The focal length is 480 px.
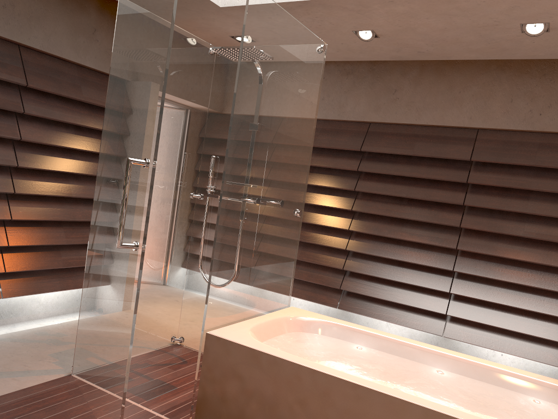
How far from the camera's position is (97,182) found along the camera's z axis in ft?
8.98

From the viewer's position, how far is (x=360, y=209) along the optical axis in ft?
14.9

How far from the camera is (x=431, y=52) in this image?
387 cm

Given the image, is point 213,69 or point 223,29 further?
point 223,29

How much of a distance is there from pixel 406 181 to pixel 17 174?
3.18m

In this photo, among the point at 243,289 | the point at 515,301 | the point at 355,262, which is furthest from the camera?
the point at 355,262

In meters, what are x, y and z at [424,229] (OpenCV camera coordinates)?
(1.29, 0.18, 4.29)

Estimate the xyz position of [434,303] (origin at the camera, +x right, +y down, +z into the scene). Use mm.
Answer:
(1353, 813, 4201)

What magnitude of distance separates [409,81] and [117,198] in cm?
304

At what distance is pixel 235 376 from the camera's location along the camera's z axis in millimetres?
2278

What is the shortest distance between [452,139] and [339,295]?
1773 millimetres

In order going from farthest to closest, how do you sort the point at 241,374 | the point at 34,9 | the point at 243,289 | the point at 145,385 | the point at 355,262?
the point at 355,262 → the point at 34,9 → the point at 145,385 → the point at 243,289 → the point at 241,374

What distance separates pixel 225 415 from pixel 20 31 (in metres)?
2.90

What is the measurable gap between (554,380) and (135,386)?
2.23m

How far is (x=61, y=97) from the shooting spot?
373cm

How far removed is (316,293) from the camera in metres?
4.77

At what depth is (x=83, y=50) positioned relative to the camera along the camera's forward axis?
12.5 feet

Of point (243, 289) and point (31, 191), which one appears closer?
point (243, 289)

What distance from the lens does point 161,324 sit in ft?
11.3

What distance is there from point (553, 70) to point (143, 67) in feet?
10.7

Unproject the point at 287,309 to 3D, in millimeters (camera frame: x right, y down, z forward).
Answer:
(57, 629, 3054)

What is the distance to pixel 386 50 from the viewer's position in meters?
3.99

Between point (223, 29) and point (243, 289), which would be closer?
point (243, 289)
